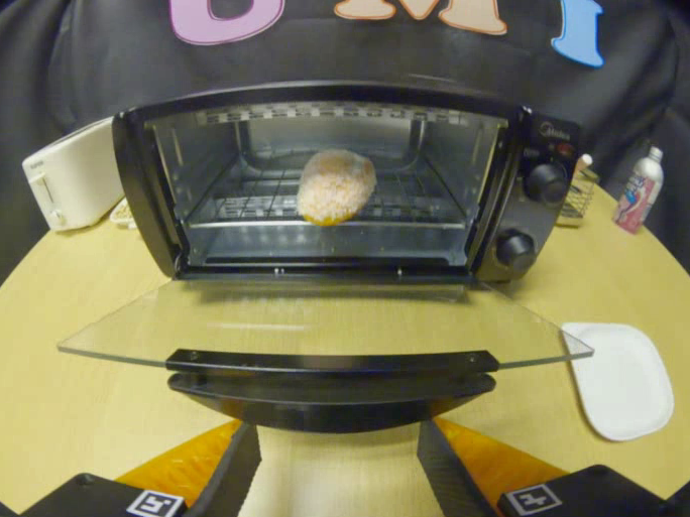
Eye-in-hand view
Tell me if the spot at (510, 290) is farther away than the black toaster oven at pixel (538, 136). Yep
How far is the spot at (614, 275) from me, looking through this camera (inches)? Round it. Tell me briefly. The spot at (614, 275) sits 13 in from the camera.
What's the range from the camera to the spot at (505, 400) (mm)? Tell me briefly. The depth of the spot at (505, 400) is 208 mm.
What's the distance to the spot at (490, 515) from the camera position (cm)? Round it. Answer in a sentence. From the viewpoint of this photo, the spot at (490, 515) is 5 cm away.
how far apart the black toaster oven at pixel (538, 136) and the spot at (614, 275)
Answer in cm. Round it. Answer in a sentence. The actual distance between the black toaster oven at pixel (538, 136) and the spot at (614, 275) is close to 30 cm.
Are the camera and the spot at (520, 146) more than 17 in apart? Nope
